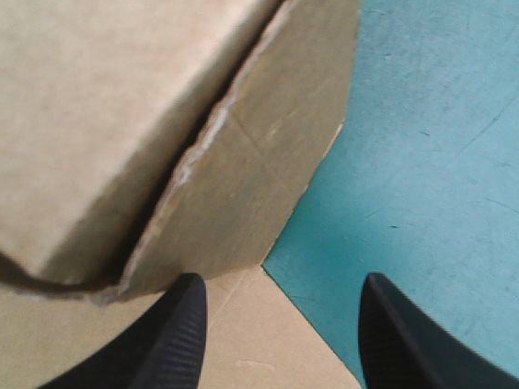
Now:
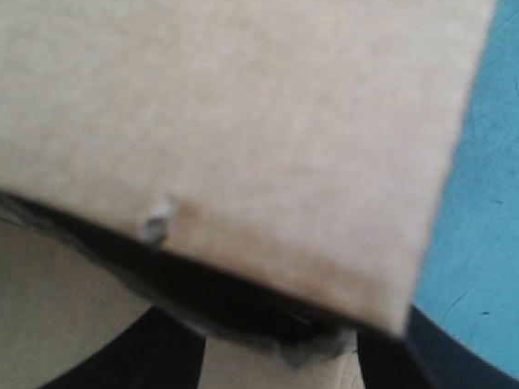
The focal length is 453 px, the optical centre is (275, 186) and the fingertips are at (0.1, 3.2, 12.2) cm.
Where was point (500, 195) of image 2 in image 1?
[429, 128]
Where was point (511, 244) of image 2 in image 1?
[428, 172]
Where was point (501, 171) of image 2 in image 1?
[435, 106]
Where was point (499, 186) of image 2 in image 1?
[430, 119]
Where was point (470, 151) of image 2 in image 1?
[412, 83]
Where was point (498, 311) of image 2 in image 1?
[404, 227]
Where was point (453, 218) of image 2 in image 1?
[383, 143]
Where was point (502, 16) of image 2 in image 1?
out of view
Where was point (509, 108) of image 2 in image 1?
[456, 46]
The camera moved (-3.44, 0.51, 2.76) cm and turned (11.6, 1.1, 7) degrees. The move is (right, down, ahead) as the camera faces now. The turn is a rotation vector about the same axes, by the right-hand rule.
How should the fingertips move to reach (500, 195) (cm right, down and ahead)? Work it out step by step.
Match in image 1: (429, 128)
Lens distortion: small
With the camera's turn undone = (429, 128) rotated by (-11.6, -1.1, -7) degrees = (415, 202)
Disparity in x = 415 − 500 = -85 px
Pixels from centre = 415 − 275 = 140 px
Depth = (focal length × move right − pixels from centre × move ahead) ÷ disparity = (453 × (-3.44) − 140 × 2.76) ÷ (-85) = (-1558.32 − 386.4) ÷ (-85) = -1944.72 ÷ (-85) = 22.9 cm
Right of the camera ≈ 11.2 cm
Down from the camera ≈ 0.4 cm
From the fingertips = (right, down, depth) − fingertips = (11.2, 0.4, 22.9) − (0.1, 3.2, 12.2) = (11.1, -2.8, 10.7) cm
Between the fingers? no
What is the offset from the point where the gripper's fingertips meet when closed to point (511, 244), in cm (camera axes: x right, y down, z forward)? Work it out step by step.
Match in image 1: (428, 172)
Lens distortion: small
With the camera's turn undone = (428, 172) rotated by (-11.6, -1.1, -7) degrees = (423, 246)
Disparity in x = 423 − 511 = -88 px
Pixels from centre = 423 − 275 = 148 px
Depth = (focal length × move right − pixels from centre × move ahead) ÷ disparity = (453 × (-3.44) − 148 × 2.76) ÷ (-88) = (-1558.32 − 408.48) ÷ (-88) = -1966.8 ÷ (-88) = 22.3 cm
Right of the camera ≈ 11.4 cm
Down from the camera ≈ 2.8 cm
From the fingertips = (right, down, depth) − fingertips = (11.4, 2.8, 22.3) − (0.1, 3.2, 12.2) = (11.3, -0.4, 10.1) cm
Between the fingers? no
